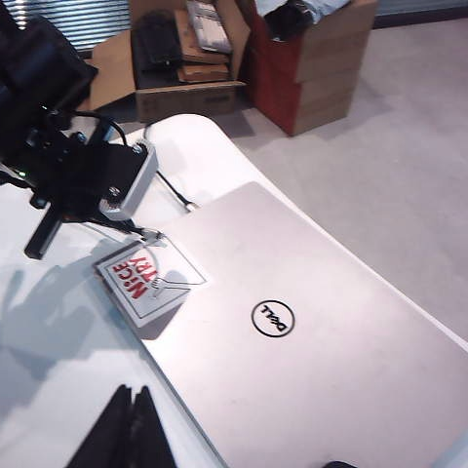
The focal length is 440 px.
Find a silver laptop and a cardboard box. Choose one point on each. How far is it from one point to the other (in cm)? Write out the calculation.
Silver laptop: at (302, 365), depth: about 38.5 cm
Cardboard box: at (300, 80), depth: about 157.8 cm
Offset in the image plane: about 73.3 cm
Depth offset = 157.8 - 38.5 = 119.3 cm
Straight-line distance = sqrt(offset in the image plane^2 + depth offset^2) = sqrt(73.3^2 + 119.3^2) = 140.0 cm
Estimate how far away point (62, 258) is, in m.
0.499
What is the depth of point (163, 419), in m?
0.378
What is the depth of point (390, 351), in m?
0.391
